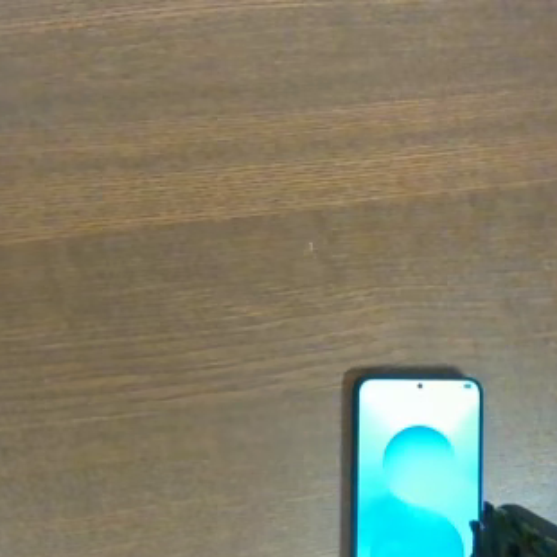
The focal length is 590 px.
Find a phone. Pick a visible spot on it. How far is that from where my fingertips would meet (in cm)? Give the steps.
Where the fingertips would meet: pixel (212, 530), depth ≈ 9.5 cm
Phone: pixel (415, 412), depth ≈ 34.0 cm
Forward = object depth - fingertip depth = 34.0 - 9.5 = 24.5 cm
Right of the fingertips ≈ 11.6 cm
Down from the fingertips ≈ 1.8 cm
Distance = sqrt(forward^2 + right^2 + down^2) = sqrt(24.5^2 + 11.6^2 + 1.8^2) = 27.2 cm
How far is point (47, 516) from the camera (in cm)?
32.6
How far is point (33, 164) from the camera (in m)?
0.334
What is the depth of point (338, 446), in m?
0.343
